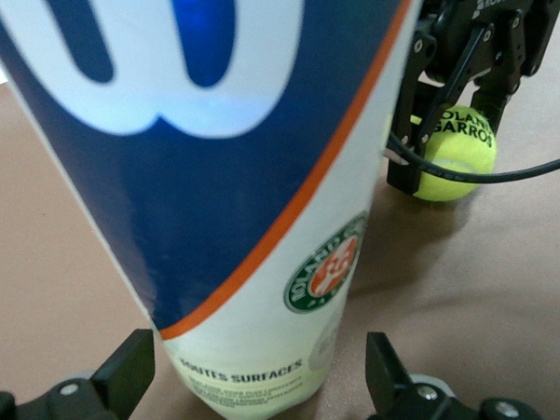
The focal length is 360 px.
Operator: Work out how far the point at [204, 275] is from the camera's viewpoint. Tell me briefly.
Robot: About 8.4cm.
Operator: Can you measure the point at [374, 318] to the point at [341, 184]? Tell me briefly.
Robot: About 14.1cm.
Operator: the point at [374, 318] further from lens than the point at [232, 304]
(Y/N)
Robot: Y
